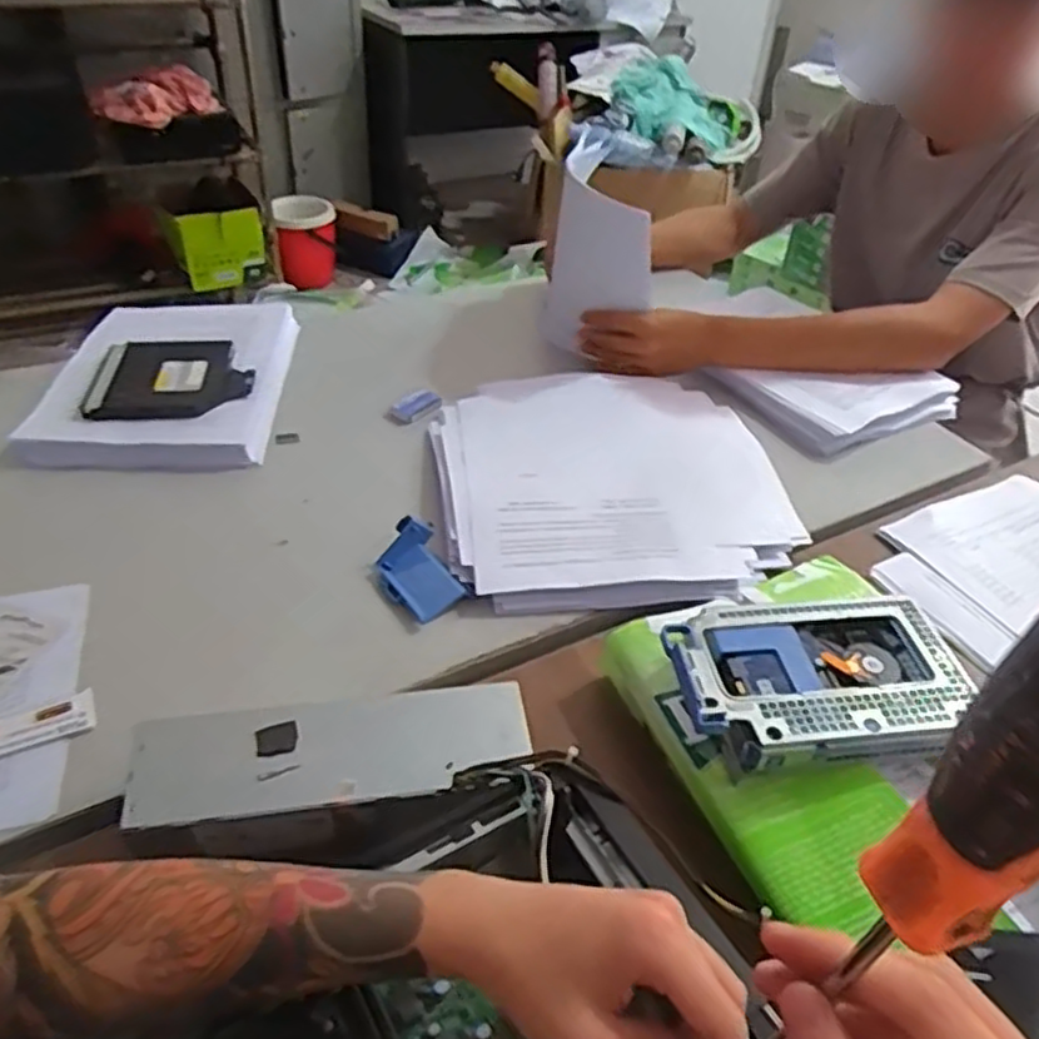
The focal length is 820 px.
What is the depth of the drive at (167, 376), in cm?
88.5
